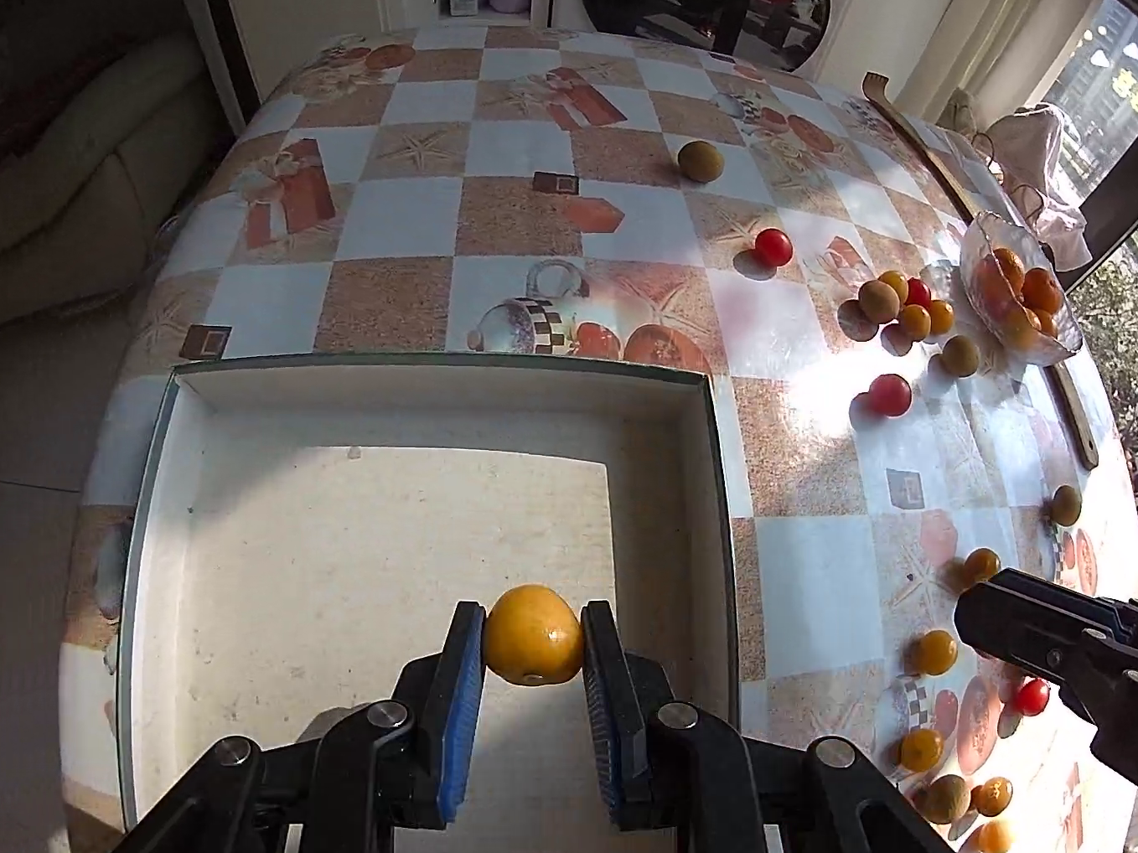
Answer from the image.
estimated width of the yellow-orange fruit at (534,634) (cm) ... 2.2
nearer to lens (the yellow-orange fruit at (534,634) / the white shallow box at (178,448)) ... yellow-orange fruit
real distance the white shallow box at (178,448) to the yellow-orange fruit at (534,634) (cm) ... 16.5
